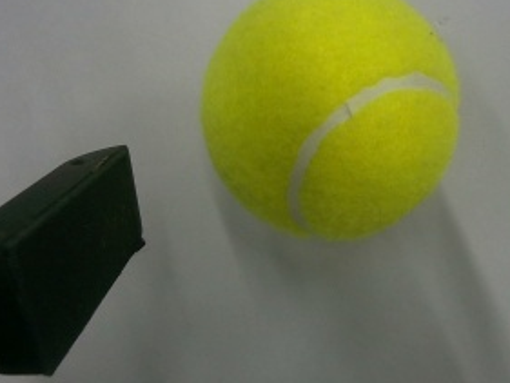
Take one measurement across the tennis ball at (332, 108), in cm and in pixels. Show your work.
Real size ~ 5.8 cm
Edge pixels: (202, 108), (456, 108)
Apparent size = 456 - 202 = 254 px
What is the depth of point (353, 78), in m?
0.08
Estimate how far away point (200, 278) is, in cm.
13.3
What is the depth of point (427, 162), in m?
0.09
